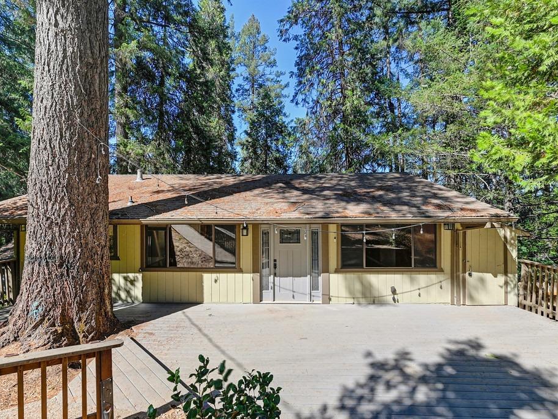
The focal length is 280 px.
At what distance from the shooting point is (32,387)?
3.52 m

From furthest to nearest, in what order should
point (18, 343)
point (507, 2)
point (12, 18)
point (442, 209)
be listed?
point (12, 18) → point (442, 209) → point (507, 2) → point (18, 343)

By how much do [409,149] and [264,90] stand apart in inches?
402

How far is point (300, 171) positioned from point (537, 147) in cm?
1186

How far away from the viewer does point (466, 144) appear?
1082cm

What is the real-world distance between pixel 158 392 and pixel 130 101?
1144 cm

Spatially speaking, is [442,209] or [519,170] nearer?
[519,170]

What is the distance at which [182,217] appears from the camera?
639 centimetres

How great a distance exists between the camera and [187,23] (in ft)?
40.6

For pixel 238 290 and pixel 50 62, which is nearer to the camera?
pixel 50 62

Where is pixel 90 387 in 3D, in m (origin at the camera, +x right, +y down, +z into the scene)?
(-2.09, 1.98, 3.10)

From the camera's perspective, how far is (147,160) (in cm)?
1162

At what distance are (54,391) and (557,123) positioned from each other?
8.02m

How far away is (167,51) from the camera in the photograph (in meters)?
11.2

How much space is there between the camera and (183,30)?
41.0 ft

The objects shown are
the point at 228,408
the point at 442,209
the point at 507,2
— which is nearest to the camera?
the point at 228,408

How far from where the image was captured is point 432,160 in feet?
39.6

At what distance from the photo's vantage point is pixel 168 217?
641cm

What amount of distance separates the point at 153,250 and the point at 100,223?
241cm

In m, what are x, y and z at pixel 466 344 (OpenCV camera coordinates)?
(2.98, 2.16, 4.57)

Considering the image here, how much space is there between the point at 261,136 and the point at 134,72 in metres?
7.54

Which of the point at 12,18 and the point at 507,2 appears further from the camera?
the point at 12,18

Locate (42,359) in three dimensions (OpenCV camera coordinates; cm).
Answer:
(-180, 114, 212)
